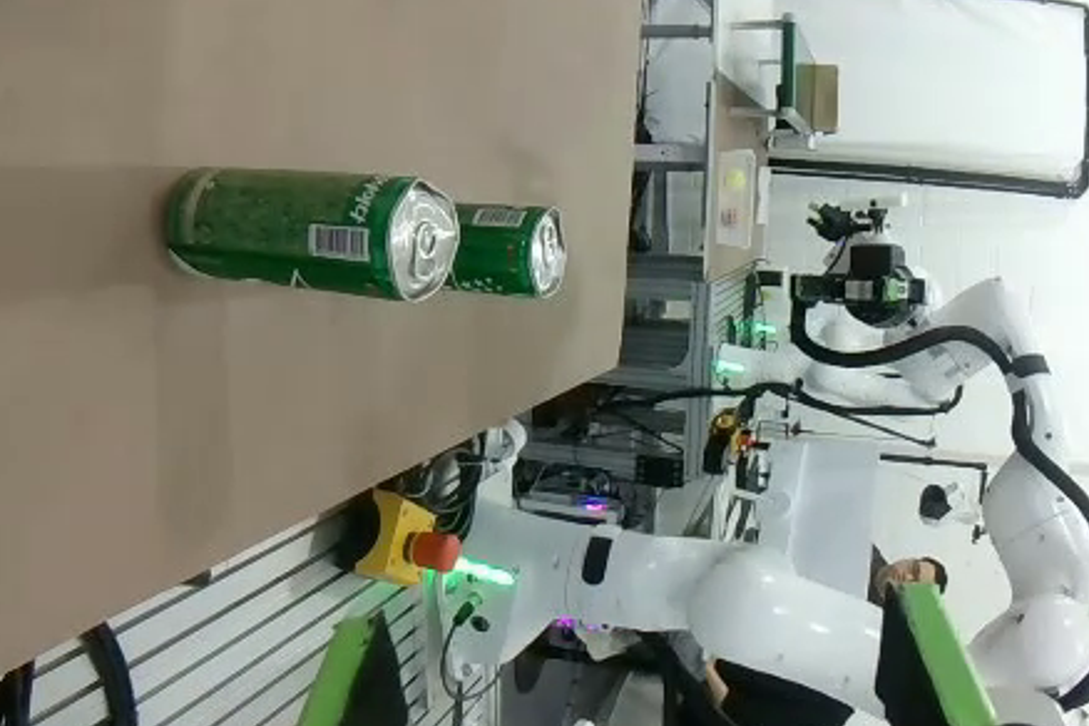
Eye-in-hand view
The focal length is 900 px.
Q: Assuming the camera doesn't move, which way should the can @ (356,234) be pushed sideways so it sits in the horizontal centre of the image? Format: JSON
A: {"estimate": "right"}
Q: So the gripper opens to 10 cm. Is the can @ (356,234) narrow enough for it? Format: JSON
A: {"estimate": true}
